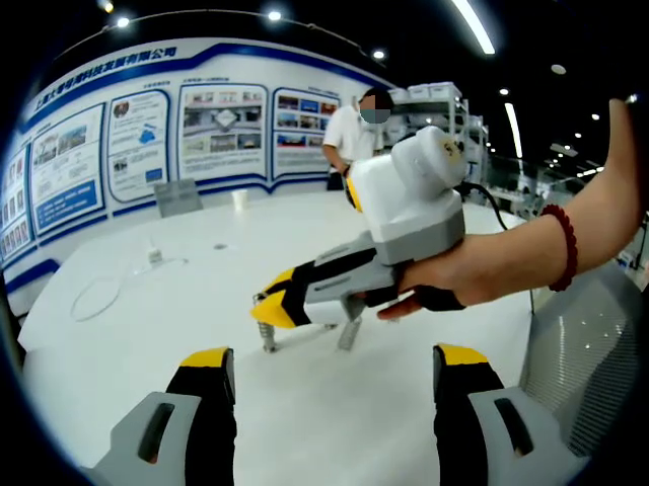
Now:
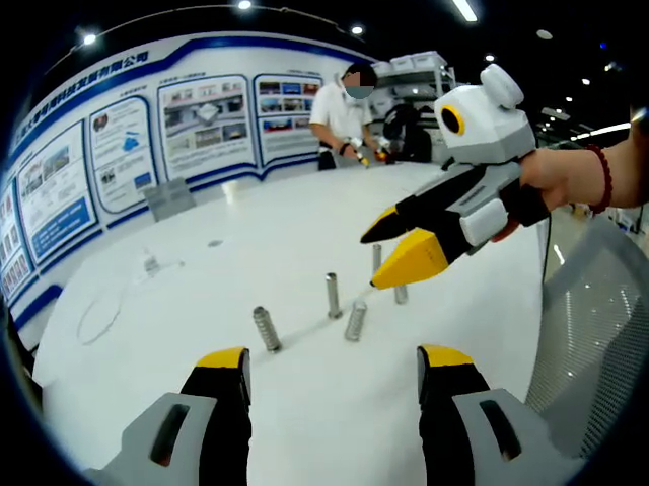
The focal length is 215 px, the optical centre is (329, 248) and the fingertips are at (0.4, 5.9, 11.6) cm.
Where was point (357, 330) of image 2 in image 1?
[350, 341]
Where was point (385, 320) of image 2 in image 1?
[378, 335]
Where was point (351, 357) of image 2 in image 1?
[344, 366]
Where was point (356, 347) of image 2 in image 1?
[349, 357]
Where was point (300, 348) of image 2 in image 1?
[295, 352]
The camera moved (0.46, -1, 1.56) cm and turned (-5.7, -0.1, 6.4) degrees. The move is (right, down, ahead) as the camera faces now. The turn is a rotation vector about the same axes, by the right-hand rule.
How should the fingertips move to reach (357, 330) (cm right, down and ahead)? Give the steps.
In image 1: (350, 341)
Lens distortion: too large to triangulate
Estimated depth ≈ 21.6 cm
Right of the camera ≈ 2.9 cm
Down from the camera ≈ 8.7 cm
Offset = (right, down, depth) - fingertips = (2.9, 8.7, 21.6) - (0.4, 5.9, 11.6) = (2.5, 2.8, 10.0) cm
Would the fingertips close on that exact spot? no
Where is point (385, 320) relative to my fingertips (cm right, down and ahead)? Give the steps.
In image 1: (378, 335)
Lens distortion: too large to triangulate
Estimated depth ≈ 23.0 cm
Right of the camera ≈ 6.4 cm
Down from the camera ≈ 8.2 cm
Offset = (right, down, depth) - fingertips = (6.4, 8.2, 23.0) - (0.4, 5.9, 11.6) = (6.0, 2.3, 11.4) cm
Would the fingertips close on that exact spot? no
